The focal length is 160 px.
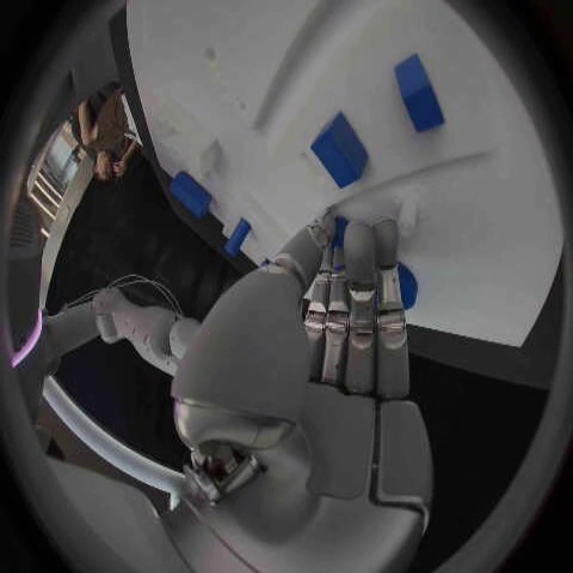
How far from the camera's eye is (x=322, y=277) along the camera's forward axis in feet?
0.381

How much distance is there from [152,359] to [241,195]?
1.039 ft

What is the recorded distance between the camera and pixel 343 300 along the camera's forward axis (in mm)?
100

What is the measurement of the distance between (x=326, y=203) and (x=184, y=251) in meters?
0.987

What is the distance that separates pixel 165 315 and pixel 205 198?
0.795 ft

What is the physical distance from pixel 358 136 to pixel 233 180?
0.435 ft

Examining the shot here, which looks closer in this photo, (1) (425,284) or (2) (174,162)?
(1) (425,284)

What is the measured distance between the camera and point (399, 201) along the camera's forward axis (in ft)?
0.254

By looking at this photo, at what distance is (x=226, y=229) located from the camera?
254mm

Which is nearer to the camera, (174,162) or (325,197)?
(325,197)

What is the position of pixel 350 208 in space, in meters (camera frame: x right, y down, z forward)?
(0.043, -0.045, 0.105)

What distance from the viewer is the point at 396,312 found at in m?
0.079

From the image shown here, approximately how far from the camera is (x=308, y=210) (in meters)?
0.130

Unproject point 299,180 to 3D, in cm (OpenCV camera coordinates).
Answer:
(0.7, -6.2, 10.9)

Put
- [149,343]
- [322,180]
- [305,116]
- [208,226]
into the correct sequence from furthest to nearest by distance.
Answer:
[208,226], [149,343], [322,180], [305,116]

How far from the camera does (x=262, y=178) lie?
0.128 metres

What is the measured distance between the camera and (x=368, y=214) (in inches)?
3.91

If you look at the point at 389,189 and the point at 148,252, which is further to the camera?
the point at 148,252

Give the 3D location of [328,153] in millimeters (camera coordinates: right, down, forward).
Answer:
(16, -43, 56)

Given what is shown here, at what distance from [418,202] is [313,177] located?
0.067m

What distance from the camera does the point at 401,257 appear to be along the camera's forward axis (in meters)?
0.108

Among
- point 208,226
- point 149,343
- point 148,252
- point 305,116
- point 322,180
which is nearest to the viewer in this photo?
point 305,116

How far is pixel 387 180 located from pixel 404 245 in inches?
1.75
